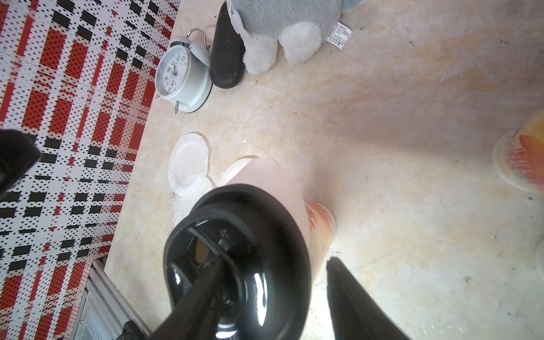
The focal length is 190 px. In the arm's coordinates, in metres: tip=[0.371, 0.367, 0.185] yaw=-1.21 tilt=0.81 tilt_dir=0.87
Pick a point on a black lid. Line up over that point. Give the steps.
Black lid: pixel (246, 228)
Where the gripper would land: (274, 275)
Offset right in the picture ≈ -0.006 m
Offset up in the picture ≈ 0.023 m
Picture right, in the arm's axes = (cos(yaw), sin(yaw)) = (cos(-1.21), sin(-1.21)) = (0.353, -0.936)
Picture up, in the arm's axes = (-sin(yaw), cos(yaw)) = (0.936, 0.353)
Move = offset right · picture right + offset up · picture up = -0.006 · (0.353, -0.936) + 0.023 · (0.936, 0.353) = (0.019, 0.014) m
New position = tip + move = (0.371, 0.367) + (0.019, 0.014) = (0.390, 0.381) m
Distance to move = √(0.019² + 0.014²) = 0.024 m
Lined up before moving (within 0.02 m)? 0.024 ≥ 0.02, so no
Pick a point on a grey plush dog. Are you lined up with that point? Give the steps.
Grey plush dog: pixel (297, 23)
Where the gripper would land: (274, 275)
Offset right in the picture ≈ -0.021 m, after correcting for the viewing angle (in raw pixels, the point is right of the landing spot)
Offset up in the picture ≈ 0.256 m
Picture right, in the arm's axes = (cos(yaw), sin(yaw)) = (cos(-1.21), sin(-1.21)) = (0.353, -0.936)
Picture up, in the arm's axes = (-sin(yaw), cos(yaw)) = (0.936, 0.353)
Move = offset right · picture right + offset up · picture up = -0.021 · (0.353, -0.936) + 0.256 · (0.936, 0.353) = (0.232, 0.110) m
New position = tip + move = (0.371, 0.367) + (0.232, 0.110) = (0.603, 0.477) m
Distance to move = √(0.232² + 0.110²) = 0.257 m
Lined up (within 0.02 m)? 0.257 ≥ 0.02, so no
